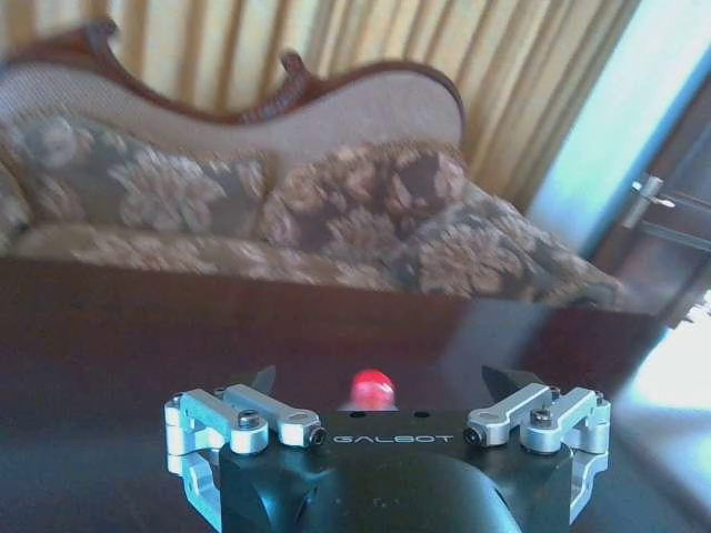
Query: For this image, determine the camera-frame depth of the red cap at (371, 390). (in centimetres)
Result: 35.9 cm.
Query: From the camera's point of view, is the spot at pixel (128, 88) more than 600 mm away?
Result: Yes.
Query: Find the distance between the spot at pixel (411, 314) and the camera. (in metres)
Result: 0.561 m.
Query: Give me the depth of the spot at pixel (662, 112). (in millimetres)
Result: 1864 mm.
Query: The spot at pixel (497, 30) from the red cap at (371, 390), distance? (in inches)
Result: 96.1 in.
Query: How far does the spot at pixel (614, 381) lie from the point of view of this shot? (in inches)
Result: 23.7 in.
